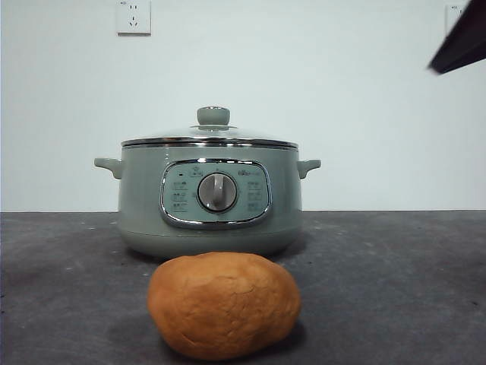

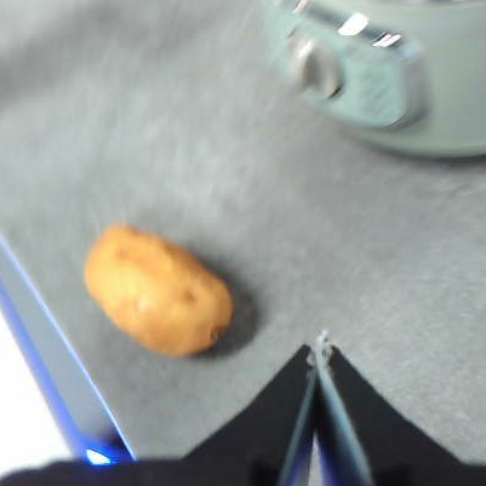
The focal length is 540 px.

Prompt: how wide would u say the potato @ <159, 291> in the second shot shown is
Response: 2.3 in, roughly.

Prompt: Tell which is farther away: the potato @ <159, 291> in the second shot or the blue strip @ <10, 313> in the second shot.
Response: The blue strip is farther.

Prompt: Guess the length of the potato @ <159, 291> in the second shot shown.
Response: Looks like 3.7 in.

